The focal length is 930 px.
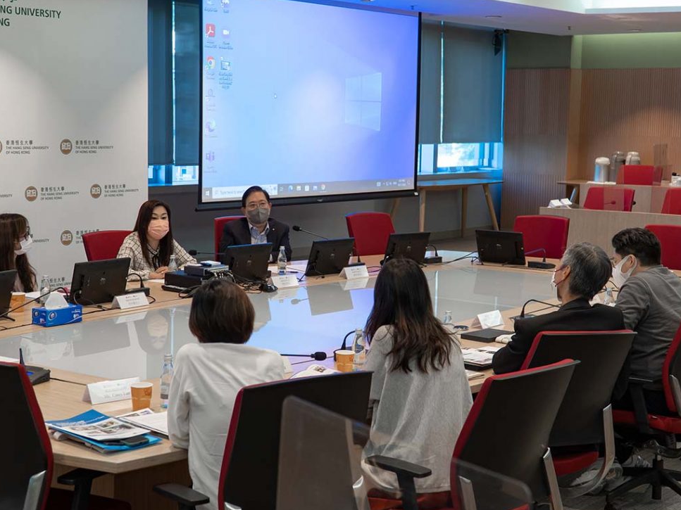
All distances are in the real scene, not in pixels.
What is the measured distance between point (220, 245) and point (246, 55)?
282 cm

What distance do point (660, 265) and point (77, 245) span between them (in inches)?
188

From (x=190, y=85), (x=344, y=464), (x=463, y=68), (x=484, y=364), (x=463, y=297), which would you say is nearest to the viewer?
(x=344, y=464)

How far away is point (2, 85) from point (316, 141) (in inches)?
142

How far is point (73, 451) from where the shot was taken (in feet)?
8.74

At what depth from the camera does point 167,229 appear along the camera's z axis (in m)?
5.78

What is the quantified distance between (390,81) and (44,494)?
8270mm

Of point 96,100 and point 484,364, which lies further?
point 96,100

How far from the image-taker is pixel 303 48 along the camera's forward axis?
30.4ft

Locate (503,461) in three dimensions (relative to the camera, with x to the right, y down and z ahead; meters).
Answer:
(0.47, 0.59, 2.68)

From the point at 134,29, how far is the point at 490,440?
599 centimetres

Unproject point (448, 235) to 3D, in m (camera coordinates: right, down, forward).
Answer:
(1.58, -0.29, 13.55)

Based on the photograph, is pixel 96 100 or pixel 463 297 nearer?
pixel 463 297

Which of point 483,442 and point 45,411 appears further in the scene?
point 45,411

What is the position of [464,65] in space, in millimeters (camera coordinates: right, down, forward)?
(1783, -2735, 13385)

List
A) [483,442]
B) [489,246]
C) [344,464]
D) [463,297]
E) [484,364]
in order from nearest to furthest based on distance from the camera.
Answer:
[344,464]
[483,442]
[484,364]
[463,297]
[489,246]

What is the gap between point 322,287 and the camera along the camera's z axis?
5755mm

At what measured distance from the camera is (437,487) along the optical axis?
2374 mm

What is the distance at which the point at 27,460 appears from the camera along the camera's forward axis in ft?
8.39

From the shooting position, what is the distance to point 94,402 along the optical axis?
3.17 m

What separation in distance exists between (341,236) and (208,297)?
893 centimetres

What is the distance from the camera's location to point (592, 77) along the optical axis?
13924 mm

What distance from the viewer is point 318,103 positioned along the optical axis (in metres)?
9.65
